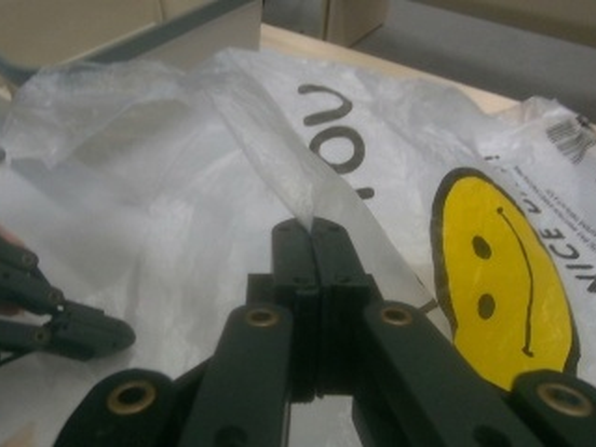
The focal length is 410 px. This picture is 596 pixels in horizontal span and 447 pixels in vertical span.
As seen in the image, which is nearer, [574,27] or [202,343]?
[202,343]

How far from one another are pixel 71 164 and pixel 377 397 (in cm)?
33.6

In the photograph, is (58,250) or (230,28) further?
(230,28)

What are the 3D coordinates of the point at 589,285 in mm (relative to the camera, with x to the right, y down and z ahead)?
(166, 36, 242)

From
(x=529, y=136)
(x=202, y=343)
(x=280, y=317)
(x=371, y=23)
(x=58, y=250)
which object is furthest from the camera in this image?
(x=371, y=23)

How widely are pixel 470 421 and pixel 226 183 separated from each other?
0.924 ft

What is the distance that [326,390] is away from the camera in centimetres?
8.2

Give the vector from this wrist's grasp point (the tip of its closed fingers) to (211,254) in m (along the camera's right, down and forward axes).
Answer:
(-0.060, 0.014, 0.159)

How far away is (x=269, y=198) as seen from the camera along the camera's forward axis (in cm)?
30.5

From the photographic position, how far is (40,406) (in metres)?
0.20

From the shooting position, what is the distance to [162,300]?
9.69 inches

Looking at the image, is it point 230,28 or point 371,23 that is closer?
point 230,28

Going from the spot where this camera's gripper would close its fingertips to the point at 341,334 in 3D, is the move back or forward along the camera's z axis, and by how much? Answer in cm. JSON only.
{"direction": "back", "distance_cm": 3.3}

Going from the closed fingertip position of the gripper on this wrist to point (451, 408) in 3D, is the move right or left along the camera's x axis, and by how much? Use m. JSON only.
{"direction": "right", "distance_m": 0.018}

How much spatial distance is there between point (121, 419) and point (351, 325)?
0.04 m

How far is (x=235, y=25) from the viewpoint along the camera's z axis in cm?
38.1

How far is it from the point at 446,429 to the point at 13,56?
498mm

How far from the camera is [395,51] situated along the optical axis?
79.28 inches

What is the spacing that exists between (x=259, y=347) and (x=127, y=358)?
0.19 m

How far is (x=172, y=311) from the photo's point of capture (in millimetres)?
241

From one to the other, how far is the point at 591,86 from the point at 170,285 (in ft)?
7.33

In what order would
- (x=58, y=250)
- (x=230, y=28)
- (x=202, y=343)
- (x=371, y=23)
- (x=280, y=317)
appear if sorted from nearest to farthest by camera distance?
(x=280, y=317), (x=202, y=343), (x=58, y=250), (x=230, y=28), (x=371, y=23)

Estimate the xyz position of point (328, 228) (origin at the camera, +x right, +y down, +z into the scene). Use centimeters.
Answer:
(0.8, 0.1, 11.1)

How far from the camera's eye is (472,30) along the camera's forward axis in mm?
2212

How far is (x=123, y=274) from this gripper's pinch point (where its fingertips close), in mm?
186

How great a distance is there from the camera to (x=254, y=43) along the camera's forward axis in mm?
422

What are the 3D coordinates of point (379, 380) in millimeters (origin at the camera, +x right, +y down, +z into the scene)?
(13, 25, 64)
